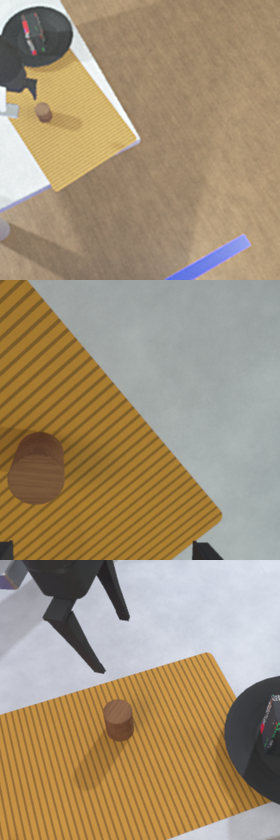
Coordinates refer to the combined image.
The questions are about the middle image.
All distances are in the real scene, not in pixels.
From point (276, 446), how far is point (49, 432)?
20.8cm

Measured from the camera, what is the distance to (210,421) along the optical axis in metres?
0.274

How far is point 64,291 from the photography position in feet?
0.707

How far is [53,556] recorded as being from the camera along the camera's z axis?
10.72 inches

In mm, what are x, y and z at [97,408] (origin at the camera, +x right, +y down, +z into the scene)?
(-34, -9, 245)

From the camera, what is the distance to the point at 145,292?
0.230 m

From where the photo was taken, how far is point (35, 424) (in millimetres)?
235

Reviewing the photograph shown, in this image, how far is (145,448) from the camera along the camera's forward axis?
265 millimetres

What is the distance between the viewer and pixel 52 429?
0.240 metres

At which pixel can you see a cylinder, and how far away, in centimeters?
[37,469], 19.6 centimeters

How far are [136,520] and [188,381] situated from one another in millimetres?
135

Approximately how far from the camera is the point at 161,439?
0.876ft

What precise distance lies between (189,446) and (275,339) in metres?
0.113

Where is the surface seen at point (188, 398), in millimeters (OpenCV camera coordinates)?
(40, -18, 262)
